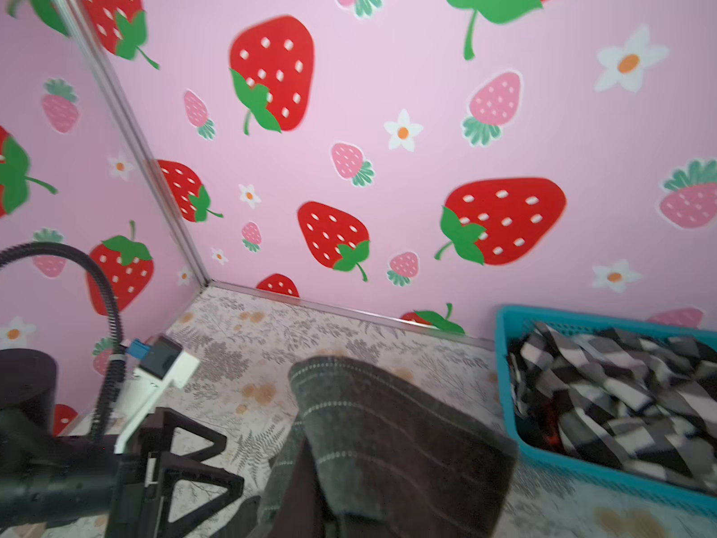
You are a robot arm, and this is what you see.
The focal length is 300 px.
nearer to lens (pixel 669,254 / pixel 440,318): pixel 669,254
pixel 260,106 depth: 56.1 cm
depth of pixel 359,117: 52.0 cm
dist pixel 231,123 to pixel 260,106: 9.0 cm
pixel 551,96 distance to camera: 42.7 cm
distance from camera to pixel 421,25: 42.0 cm
